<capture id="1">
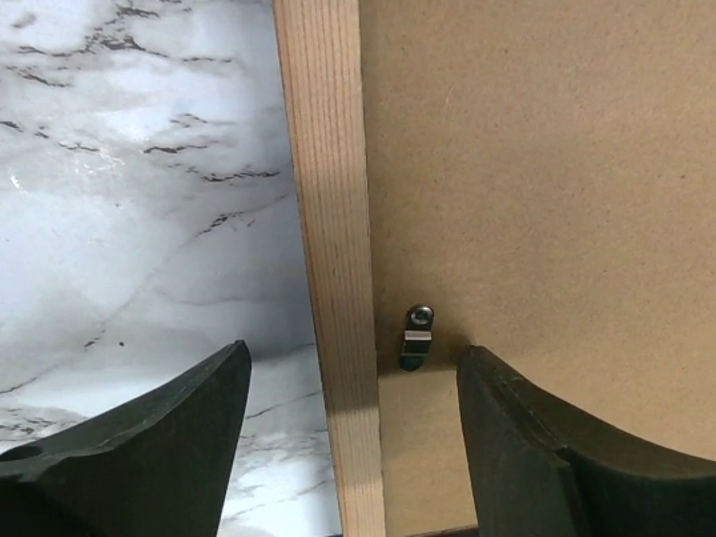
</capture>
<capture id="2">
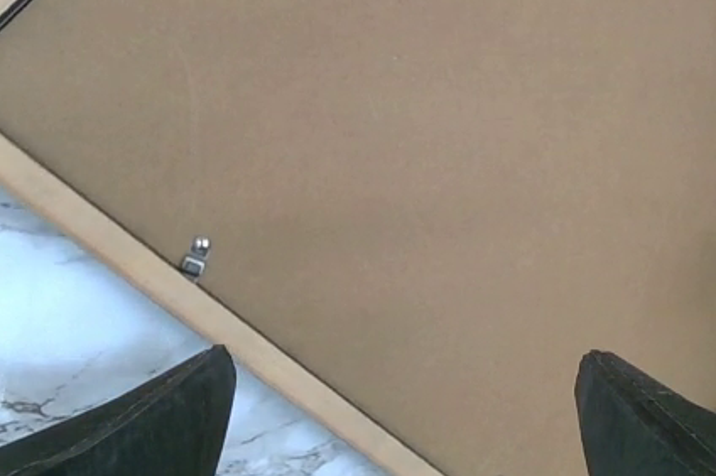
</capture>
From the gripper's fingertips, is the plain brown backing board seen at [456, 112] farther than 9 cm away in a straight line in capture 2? yes
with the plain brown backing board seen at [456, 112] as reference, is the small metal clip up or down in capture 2 down
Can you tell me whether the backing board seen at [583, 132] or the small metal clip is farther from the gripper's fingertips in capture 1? backing board
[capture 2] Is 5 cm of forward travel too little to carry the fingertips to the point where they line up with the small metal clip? yes
